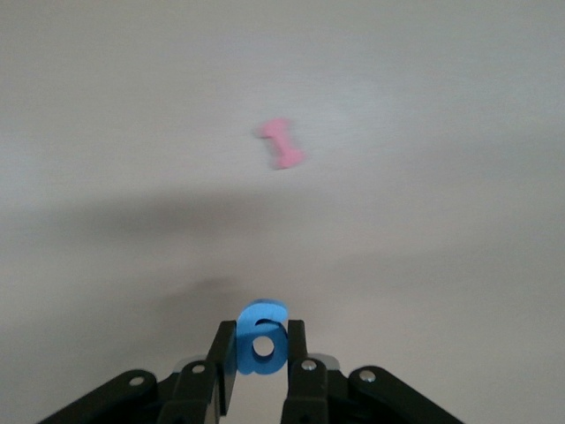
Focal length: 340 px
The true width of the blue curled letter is 0.8 in.
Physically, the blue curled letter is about 1.3 in in length.
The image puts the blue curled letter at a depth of 5.8 in.
